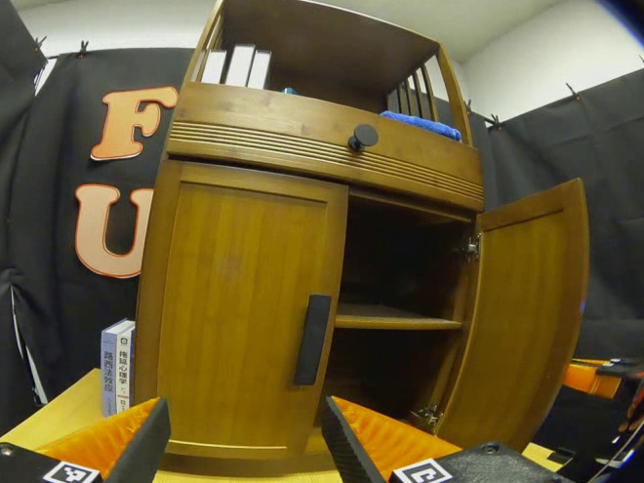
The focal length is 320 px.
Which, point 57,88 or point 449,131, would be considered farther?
point 57,88

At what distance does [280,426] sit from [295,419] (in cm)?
2.8

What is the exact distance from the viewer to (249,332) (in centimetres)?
40.7

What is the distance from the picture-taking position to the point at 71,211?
2.460 feet

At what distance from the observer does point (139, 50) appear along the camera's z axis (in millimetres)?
844

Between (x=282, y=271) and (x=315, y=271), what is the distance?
4.8 centimetres

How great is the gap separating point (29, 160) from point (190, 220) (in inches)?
32.93

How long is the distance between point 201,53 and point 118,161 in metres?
0.565

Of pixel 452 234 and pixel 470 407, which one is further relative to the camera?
pixel 452 234

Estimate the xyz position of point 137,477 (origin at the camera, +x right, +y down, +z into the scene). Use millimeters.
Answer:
(-59, 98, 66)

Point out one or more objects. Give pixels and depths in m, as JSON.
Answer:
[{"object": "round knob", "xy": [364, 136], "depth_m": 0.426}, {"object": "dark vertical handle", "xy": [312, 340], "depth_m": 0.396}, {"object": "shelf", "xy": [397, 319], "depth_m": 0.523}, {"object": "wooden shoe cabinet", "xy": [309, 153], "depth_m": 0.444}]

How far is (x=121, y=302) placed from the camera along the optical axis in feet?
2.641

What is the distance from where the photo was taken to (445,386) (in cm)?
52.2

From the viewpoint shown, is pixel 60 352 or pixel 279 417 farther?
pixel 60 352

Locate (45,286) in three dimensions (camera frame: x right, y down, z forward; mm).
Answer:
(-875, 164, 701)

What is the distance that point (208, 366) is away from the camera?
1.263ft

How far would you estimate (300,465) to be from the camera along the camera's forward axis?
0.487m

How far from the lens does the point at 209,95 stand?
412 millimetres
